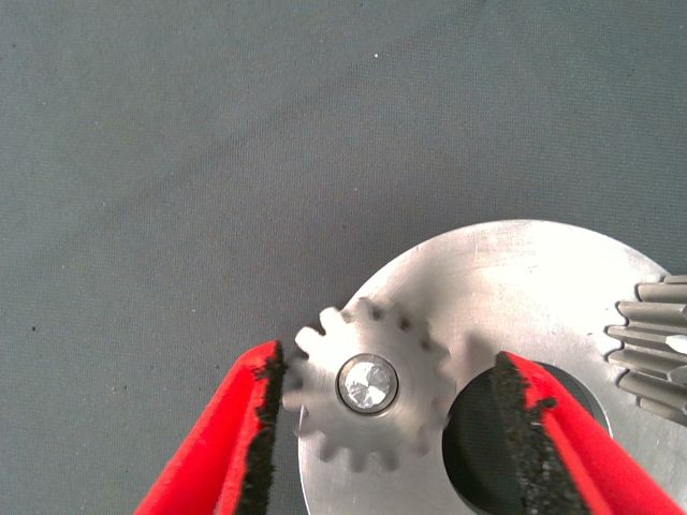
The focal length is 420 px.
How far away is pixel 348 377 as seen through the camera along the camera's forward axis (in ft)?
0.32

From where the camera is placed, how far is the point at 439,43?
0.14 metres

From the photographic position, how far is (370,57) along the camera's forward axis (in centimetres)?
13.8

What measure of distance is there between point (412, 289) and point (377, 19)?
91mm

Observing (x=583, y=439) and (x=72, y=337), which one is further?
(x=72, y=337)

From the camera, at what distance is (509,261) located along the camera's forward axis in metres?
0.13

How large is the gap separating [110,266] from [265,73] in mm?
82

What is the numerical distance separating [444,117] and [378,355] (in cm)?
8.3

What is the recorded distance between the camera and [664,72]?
0.14 m

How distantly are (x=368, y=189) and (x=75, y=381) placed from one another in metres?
0.11

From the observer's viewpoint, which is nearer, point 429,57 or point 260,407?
point 260,407

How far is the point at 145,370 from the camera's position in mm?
134

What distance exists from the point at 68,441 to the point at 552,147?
183mm

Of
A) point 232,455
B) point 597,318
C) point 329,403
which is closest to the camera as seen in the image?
point 232,455

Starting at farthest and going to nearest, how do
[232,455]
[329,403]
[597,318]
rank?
[597,318] > [329,403] > [232,455]

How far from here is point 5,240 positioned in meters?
0.14

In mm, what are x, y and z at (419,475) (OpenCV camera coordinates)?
(20, 63, 122)

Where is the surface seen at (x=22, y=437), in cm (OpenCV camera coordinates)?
(-10.6, 5.7, 13.3)

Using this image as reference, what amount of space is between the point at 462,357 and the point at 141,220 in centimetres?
11.1

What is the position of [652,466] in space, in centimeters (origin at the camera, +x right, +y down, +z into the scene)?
(8.8, 6.0, 12.1)

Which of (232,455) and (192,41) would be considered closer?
(232,455)

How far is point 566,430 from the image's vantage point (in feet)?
0.23

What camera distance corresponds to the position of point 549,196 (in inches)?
5.27
